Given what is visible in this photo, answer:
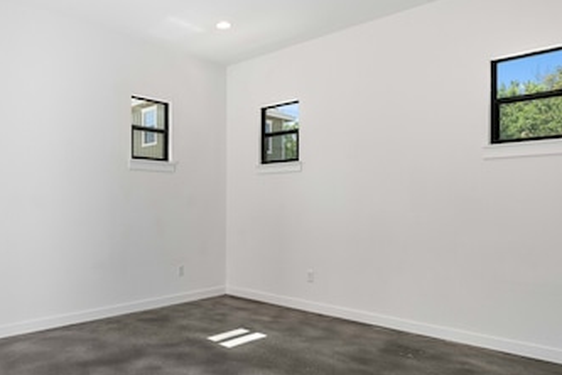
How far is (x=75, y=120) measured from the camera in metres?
4.34

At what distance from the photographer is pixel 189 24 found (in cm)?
475

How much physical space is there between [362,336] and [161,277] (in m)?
2.30

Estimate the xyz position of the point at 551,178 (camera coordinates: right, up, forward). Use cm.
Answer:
(204, 7, 413)

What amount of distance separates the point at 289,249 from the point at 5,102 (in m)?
3.51

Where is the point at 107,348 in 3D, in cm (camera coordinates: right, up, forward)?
(-146, -135, 355)

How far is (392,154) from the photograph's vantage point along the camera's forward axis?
4892mm

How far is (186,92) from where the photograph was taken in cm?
564

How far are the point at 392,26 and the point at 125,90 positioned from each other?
2.85 metres

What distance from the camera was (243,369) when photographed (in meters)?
3.35

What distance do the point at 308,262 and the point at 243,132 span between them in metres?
1.90

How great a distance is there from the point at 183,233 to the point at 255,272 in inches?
42.3

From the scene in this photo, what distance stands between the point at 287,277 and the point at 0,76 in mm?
3818

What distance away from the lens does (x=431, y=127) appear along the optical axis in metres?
4.69

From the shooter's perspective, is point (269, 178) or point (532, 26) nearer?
point (532, 26)

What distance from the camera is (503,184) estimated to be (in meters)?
4.32

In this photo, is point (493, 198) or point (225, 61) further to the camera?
point (225, 61)

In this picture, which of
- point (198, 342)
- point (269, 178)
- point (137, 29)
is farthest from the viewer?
point (269, 178)

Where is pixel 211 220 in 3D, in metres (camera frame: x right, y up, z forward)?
(-0.96, -0.44, 5.94)

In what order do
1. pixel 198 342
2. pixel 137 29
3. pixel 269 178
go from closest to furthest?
pixel 198 342 → pixel 137 29 → pixel 269 178

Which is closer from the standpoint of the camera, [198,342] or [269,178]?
[198,342]

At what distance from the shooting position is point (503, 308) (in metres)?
4.28

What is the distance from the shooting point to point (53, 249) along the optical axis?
409 cm
